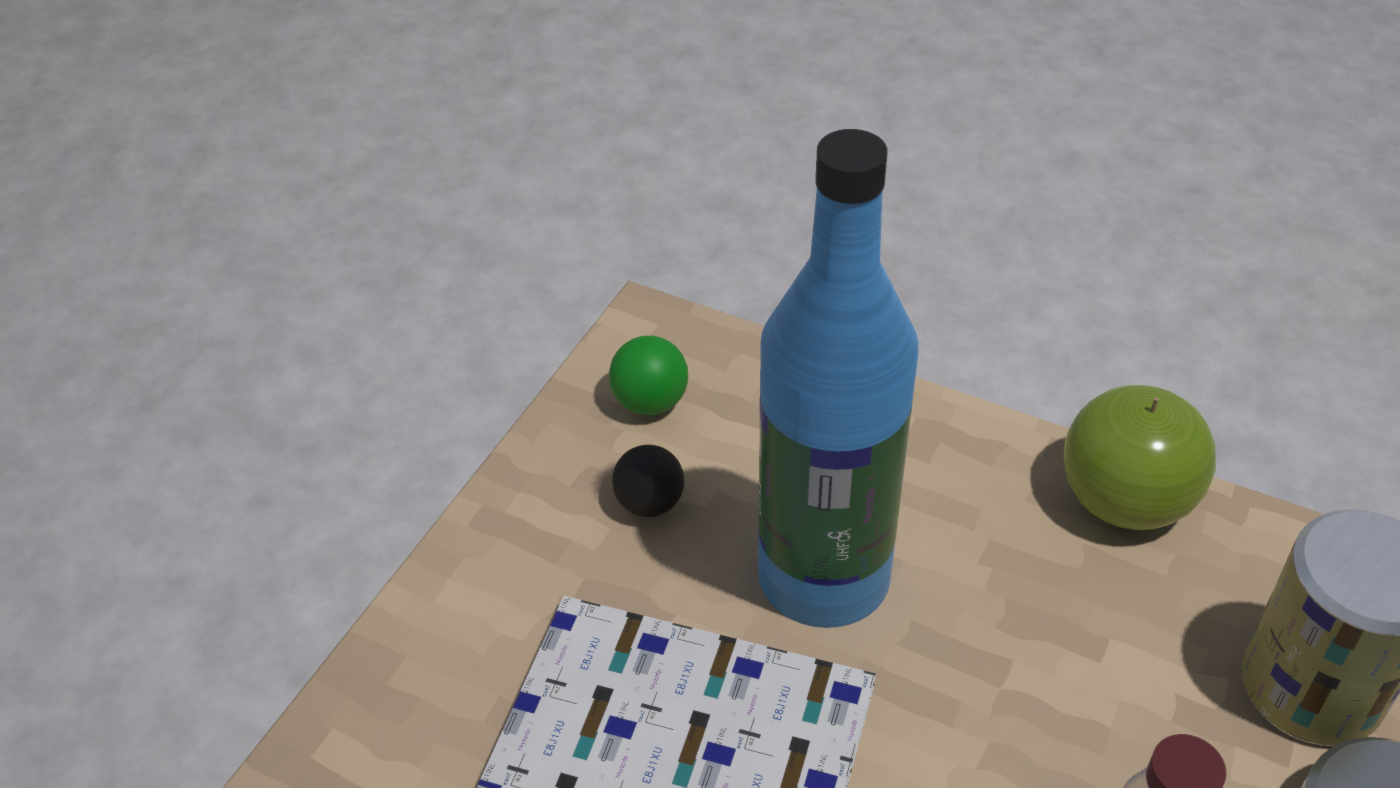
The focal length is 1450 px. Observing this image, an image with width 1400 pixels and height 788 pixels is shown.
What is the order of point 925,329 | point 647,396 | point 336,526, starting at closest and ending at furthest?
point 647,396 < point 336,526 < point 925,329

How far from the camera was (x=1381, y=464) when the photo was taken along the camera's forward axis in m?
1.907

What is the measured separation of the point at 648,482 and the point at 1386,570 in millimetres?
386

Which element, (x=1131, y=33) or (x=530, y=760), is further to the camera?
(x=1131, y=33)

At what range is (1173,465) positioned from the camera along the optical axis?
0.799m

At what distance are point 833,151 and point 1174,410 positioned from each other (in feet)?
1.010

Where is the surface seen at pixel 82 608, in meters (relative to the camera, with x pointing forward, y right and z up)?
(1.797, -0.763, -0.265)

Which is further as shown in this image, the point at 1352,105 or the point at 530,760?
the point at 1352,105

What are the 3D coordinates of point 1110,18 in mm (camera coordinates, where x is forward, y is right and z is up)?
(2639, 745, 682)

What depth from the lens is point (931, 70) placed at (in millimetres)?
2541

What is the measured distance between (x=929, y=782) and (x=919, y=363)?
4.411 feet

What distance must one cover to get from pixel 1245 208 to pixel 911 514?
162.0 centimetres

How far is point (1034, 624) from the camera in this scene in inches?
31.83

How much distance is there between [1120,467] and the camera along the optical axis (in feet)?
2.635

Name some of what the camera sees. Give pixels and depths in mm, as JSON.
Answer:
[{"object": "ball", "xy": [648, 375], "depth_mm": 888}, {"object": "can", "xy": [1331, 631], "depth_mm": 690}]

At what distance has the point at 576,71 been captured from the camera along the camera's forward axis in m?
2.563

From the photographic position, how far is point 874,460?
712mm

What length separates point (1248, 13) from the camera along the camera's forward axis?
8.662 feet
